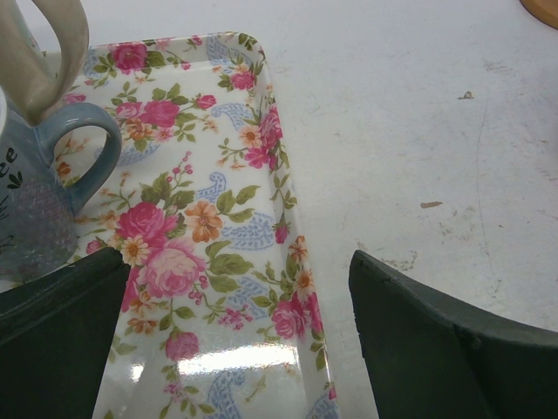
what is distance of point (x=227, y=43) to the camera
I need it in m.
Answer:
about 0.262 metres
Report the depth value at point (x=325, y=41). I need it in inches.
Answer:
about 11.2 inches
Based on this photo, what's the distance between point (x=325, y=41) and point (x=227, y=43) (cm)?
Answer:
about 7.4 centimetres
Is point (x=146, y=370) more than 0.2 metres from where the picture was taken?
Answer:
no
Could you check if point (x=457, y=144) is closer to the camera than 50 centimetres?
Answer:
yes
